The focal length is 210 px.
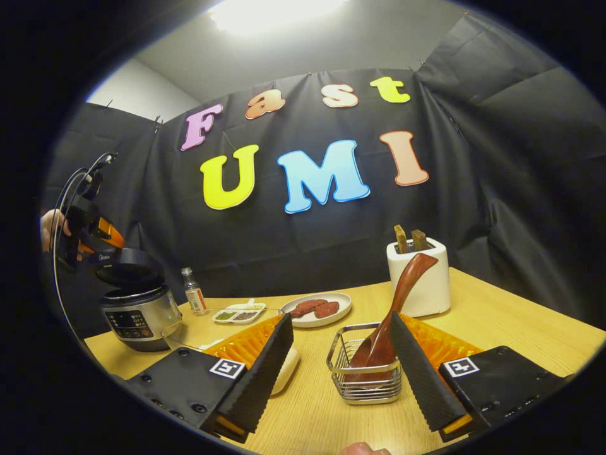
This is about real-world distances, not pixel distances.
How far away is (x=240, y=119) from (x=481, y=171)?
120.7 centimetres

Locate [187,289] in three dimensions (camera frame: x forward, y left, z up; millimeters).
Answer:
(601, 420, -235)

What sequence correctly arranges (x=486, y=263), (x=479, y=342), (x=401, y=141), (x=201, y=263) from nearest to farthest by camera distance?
1. (x=479, y=342)
2. (x=486, y=263)
3. (x=401, y=141)
4. (x=201, y=263)

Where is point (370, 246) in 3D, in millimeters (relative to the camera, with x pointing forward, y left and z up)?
(744, -258, -85)

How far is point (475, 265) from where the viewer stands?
1.925 ft

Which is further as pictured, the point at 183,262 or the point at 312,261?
the point at 183,262

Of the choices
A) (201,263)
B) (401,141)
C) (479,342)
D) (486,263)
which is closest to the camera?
(479,342)

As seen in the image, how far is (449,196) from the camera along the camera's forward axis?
0.680 metres

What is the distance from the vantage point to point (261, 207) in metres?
0.834

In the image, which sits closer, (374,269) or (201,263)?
(374,269)

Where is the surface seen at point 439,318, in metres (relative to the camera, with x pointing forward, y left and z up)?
(0.301, -0.267, -0.213)

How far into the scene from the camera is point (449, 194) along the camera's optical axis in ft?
2.229

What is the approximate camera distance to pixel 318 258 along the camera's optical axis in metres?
0.779

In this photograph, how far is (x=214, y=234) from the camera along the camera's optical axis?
0.864m

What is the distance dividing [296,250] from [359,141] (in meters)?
0.588

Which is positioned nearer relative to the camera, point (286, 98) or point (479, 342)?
point (479, 342)

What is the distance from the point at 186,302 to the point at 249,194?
67.2 cm

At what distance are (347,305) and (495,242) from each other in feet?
2.157

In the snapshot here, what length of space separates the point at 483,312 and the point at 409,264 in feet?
0.896

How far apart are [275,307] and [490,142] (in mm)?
1099

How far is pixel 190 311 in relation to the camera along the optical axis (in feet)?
2.128

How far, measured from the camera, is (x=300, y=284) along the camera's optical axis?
0.787 meters

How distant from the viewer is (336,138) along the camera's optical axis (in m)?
0.801
